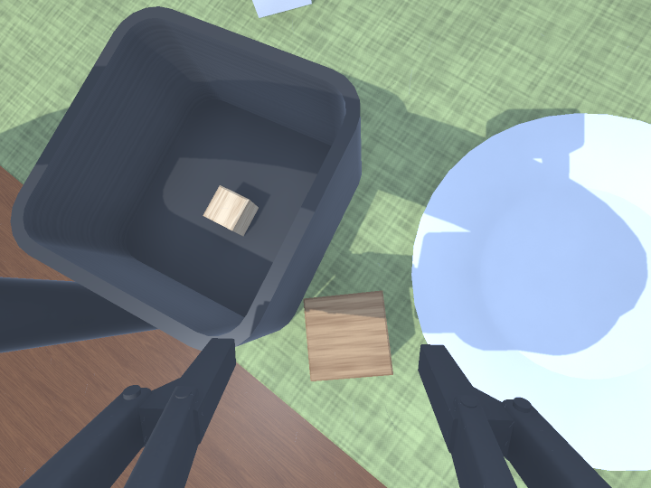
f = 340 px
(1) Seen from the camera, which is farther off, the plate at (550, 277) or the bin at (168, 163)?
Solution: bin
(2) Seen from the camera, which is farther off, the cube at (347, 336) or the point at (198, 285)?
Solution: point at (198, 285)
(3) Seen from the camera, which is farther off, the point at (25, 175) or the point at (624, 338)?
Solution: point at (25, 175)
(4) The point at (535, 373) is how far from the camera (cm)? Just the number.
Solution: 21.0
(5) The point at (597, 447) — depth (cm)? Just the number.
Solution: 19.3
